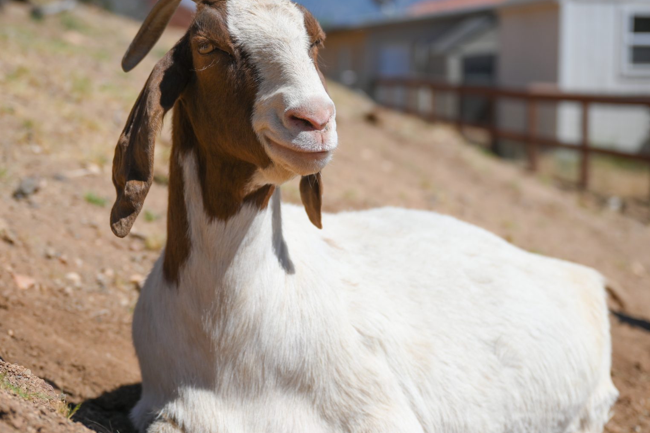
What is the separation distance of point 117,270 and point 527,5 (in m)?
17.2

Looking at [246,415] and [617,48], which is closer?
[246,415]

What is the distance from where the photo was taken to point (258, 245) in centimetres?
301

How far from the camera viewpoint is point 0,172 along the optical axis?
508 cm

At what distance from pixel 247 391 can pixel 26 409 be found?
35.1 inches

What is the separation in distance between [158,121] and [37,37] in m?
8.04

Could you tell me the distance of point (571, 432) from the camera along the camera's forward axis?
13.2 ft

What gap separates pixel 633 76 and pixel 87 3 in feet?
44.5

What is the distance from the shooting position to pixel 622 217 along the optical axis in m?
10.4

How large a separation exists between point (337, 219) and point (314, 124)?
5.36 ft

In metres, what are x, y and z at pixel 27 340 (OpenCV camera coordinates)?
(-1.52, 0.63, 3.69)

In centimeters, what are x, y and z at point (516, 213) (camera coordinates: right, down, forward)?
(214, -4, 834)

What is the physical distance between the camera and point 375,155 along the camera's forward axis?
9027 mm

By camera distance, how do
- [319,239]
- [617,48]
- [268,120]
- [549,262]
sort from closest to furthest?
[268,120]
[319,239]
[549,262]
[617,48]

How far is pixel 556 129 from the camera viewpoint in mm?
17194

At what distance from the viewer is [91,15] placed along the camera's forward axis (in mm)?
14023

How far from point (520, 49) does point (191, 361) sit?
19.0 meters

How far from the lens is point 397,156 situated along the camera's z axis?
9.64m

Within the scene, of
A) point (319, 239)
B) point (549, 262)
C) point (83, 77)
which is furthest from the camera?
point (83, 77)

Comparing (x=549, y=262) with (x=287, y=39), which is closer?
(x=287, y=39)

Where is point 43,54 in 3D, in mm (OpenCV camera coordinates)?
(-3362, -1929, 8629)

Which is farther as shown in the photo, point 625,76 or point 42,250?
point 625,76

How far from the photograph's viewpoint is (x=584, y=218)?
9.62 m
